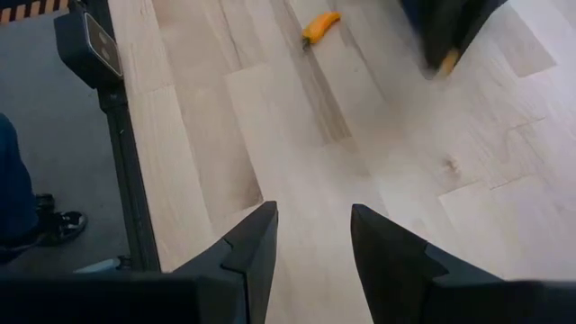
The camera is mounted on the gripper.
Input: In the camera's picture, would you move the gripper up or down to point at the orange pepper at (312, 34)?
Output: up
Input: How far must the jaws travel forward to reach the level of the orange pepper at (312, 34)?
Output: around 22.1 cm
